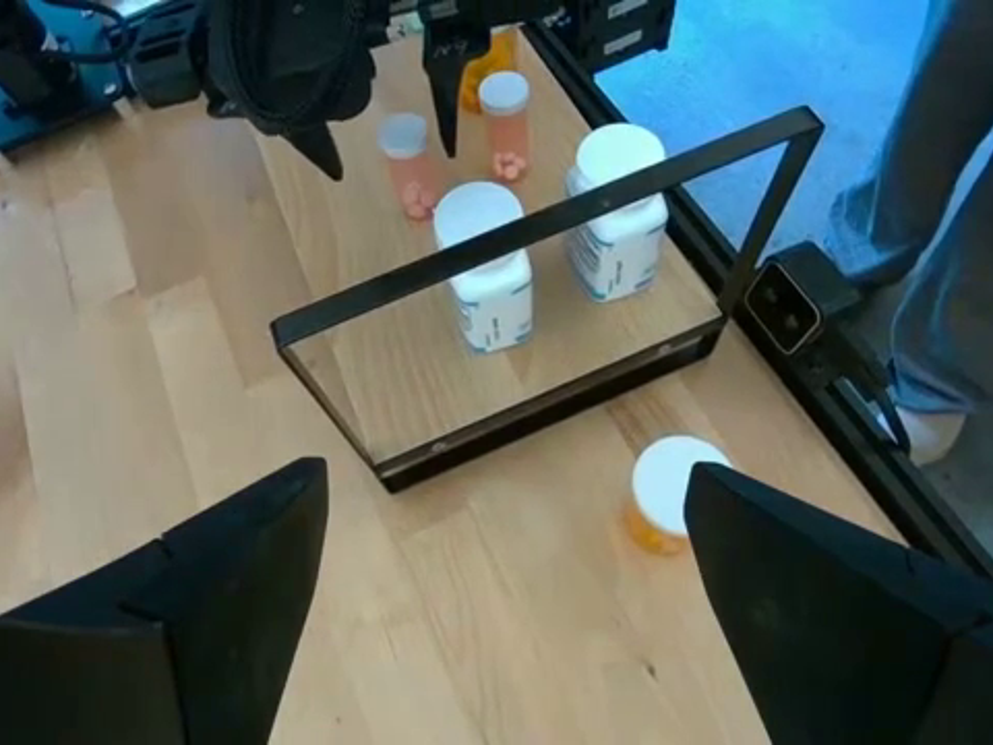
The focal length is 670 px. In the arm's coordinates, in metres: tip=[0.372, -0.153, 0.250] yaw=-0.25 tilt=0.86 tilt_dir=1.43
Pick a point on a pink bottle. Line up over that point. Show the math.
Pink bottle: at (404, 131)
Going straight down, the gripper lands at: (537, 665)
Gap right in the picture ≈ -0.051 m
Gap up in the picture ≈ 0.248 m
Picture right, in the arm's axes = (cos(yaw), sin(yaw)) = (cos(-0.25), sin(-0.25)) = (0.969, -0.247)
Picture up, in the arm's axes = (-sin(yaw), cos(yaw)) = (0.247, 0.969)
Move = gap right × picture right + gap up × picture up = -0.051 × (0.969, -0.247) + 0.248 × (0.247, 0.969) = (0.012, 0.253) m
New position = tip + move = (0.372, -0.153) + (0.012, 0.253) = (0.384, 0.100) m
Length of the move = √(0.012² + 0.253²) = 0.253 m
Already lined up (within 0.02 m)? 0.253 ≥ 0.02, so no
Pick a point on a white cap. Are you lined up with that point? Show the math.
White cap: at (660, 477)
Going straight down, the gripper lands at: (537, 665)
Gap right in the picture ≈ 0.061 m
Gap up in the picture ≈ 0.070 m
Picture right, in the arm's axes = (cos(yaw), sin(yaw)) = (cos(-0.25), sin(-0.25)) = (0.969, -0.247)
Picture up, in the arm's axes = (-sin(yaw), cos(yaw)) = (0.247, 0.969)
Move = gap right × picture right + gap up × picture up = 0.061 × (0.969, -0.247) + 0.070 × (0.247, 0.969) = (0.076, 0.053) m
New position = tip + move = (0.372, -0.153) + (0.076, 0.053) = (0.448, -0.100) m
Length of the move = √(0.076² + 0.053²) = 0.093 m
Lined up (within 0.02 m)? 0.093 ≥ 0.02, so no
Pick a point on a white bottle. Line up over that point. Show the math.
White bottle: at (480, 205)
Going straight down, the gripper lands at: (537, 665)
Gap right in the picture ≈ -0.011 m
Gap up in the picture ≈ 0.175 m
Picture right, in the arm's axes = (cos(yaw), sin(yaw)) = (cos(-0.25), sin(-0.25)) = (0.969, -0.247)
Picture up, in the arm's axes = (-sin(yaw), cos(yaw)) = (0.247, 0.969)
Move = gap right × picture right + gap up × picture up = -0.011 × (0.969, -0.247) + 0.175 × (0.247, 0.969) = (0.033, 0.172) m
New position = tip + move = (0.372, -0.153) + (0.033, 0.172) = (0.405, 0.019) m
Length of the move = √(0.033² + 0.172²) = 0.175 m
Already lined up (within 0.02 m)? 0.175 ≥ 0.02, so no
